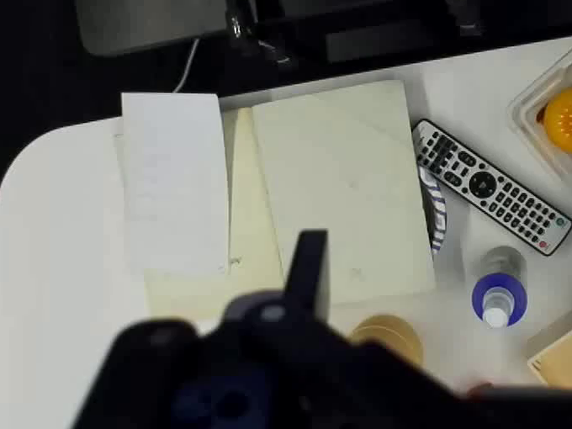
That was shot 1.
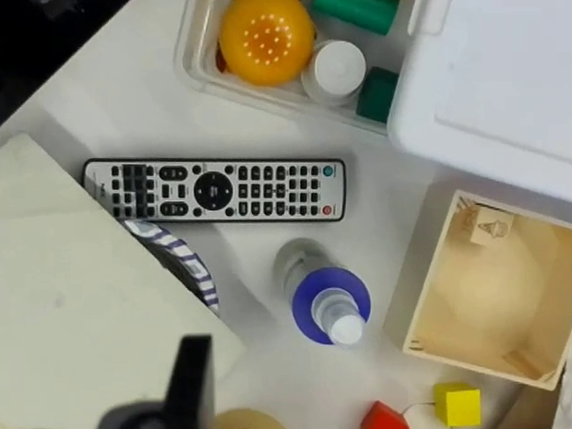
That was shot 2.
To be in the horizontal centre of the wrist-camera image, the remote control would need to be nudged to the right.
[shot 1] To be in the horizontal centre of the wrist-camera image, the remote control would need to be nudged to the left.
